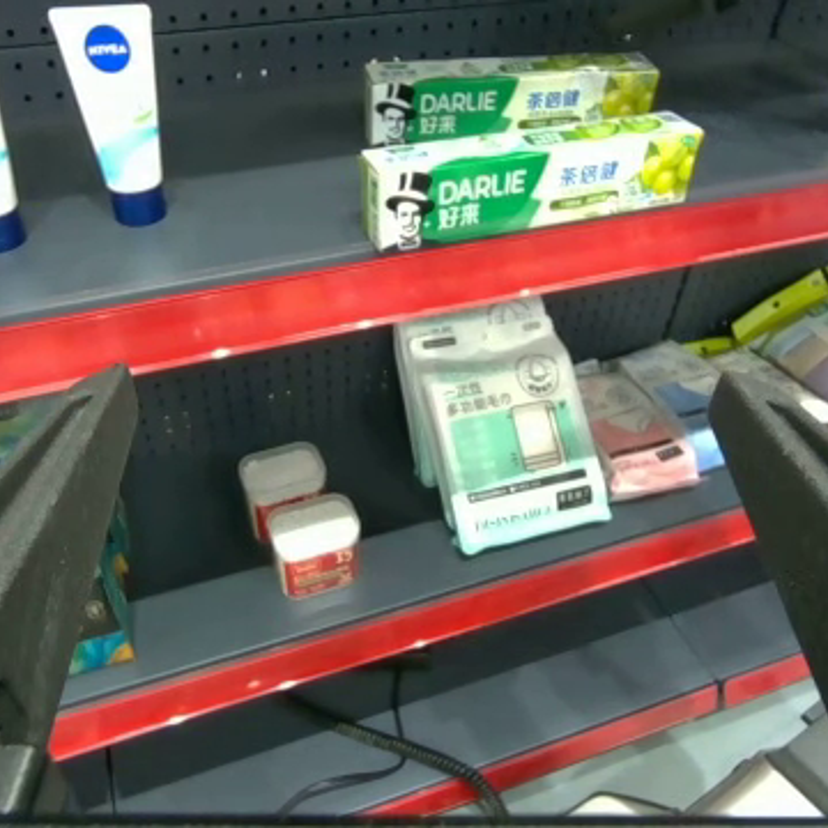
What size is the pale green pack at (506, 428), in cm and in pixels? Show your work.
True size ≈ 22.2 cm
Edges: (484, 337), (534, 536)
Apparent size = √((534 - 484)² + (536 - 337)²) = 205 px
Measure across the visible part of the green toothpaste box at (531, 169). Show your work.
True size ≈ 5.7 cm
Edges: (527, 132), (539, 225)
Apparent size = √((539 - 527)² + (225 - 132)²) = 94 px
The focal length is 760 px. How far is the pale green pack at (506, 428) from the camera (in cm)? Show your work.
Depth = focal length · true size / apparent size = 760 · 22.2 / 205 = 82.3 cm
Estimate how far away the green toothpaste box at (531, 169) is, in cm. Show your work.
Depth = focal length · true size / apparent size = 760 · 5.7 / 94 = 46.1 cm
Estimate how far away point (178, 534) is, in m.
0.859
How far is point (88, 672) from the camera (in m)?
0.765
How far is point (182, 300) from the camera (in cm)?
44.0
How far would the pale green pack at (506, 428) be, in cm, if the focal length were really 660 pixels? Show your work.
Depth = focal length · true size / apparent size = 660 · 22.2 / 205 = 71.5 cm
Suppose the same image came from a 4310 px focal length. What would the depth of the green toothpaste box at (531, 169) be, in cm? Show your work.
Depth = focal length · true size / apparent size = 4310 · 5.7 / 94 = 261.4 cm
